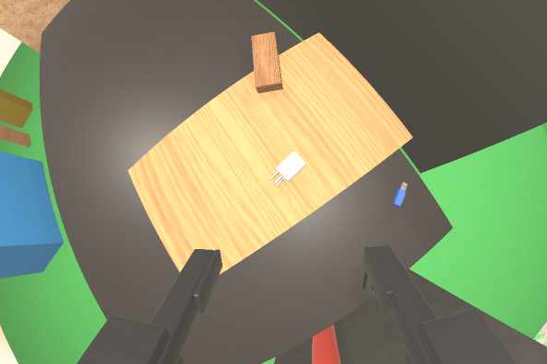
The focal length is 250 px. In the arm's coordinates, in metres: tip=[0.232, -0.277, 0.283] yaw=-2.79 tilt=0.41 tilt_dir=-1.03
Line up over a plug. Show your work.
Plug: pixel (289, 168)
Spot straight below the gripper: (305, 225)
Offset right in the image ≈ -0.021 m
Offset up in the image ≈ 0.080 m
Image right, in the arm's axes = (cos(yaw), sin(yaw)) = (cos(-2.79), sin(-2.79)) = (-0.939, -0.344)
Image up, in the arm's axes = (-sin(yaw), cos(yaw)) = (0.344, -0.939)
Move = offset right × image right + offset up × image up = -0.021 × (-0.939, -0.344) + 0.080 × (0.344, -0.939) = (0.047, -0.068) m
Goal = tip + move = (0.232, -0.277) + (0.047, -0.068) = (0.279, -0.345) m
Length of the move = √(0.047² + (-0.068)²) = 0.083 m
Lined up before the move (within 0.02 m)? 0.083 ≥ 0.02, so no
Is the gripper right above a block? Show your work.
Block: pixel (266, 62)
Spot straight below the gripper: (305, 225)
Offset right in the image ≈ -0.057 m
Offset up in the image ≈ 0.259 m
Image right, in the arm's axes = (cos(yaw), sin(yaw)) = (cos(-2.79), sin(-2.79)) = (-0.939, -0.344)
Image up, in the arm's axes = (-sin(yaw), cos(yaw)) = (0.344, -0.939)
Move = offset right × image right + offset up × image up = -0.057 × (-0.939, -0.344) + 0.259 × (0.344, -0.939) = (0.143, -0.224) m
Goal = tip + move = (0.232, -0.277) + (0.143, -0.224) = (0.375, -0.501) m
Length of the move = √(0.143² + (-0.224)²) = 0.266 m
Lined up (within 0.02 m)? 0.266 ≥ 0.02, so no
